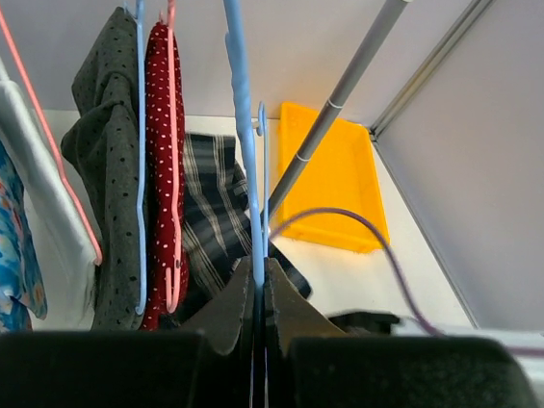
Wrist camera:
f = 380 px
| viewer distance to pixel <493, 42> (cm) | 83.9 |
| viewer distance to pixel <445, 54> (cm) | 93.4 |
| pixel <387, 255> range from camera (cm) | 86.0 |
| pixel <533, 53> range from camera (cm) | 77.3 |
| pixel <489, 60> z-depth (cm) | 85.0 |
| distance camera to pixel <531, 140> (cm) | 78.6 |
| pixel <482, 41> range from camera (cm) | 86.0 |
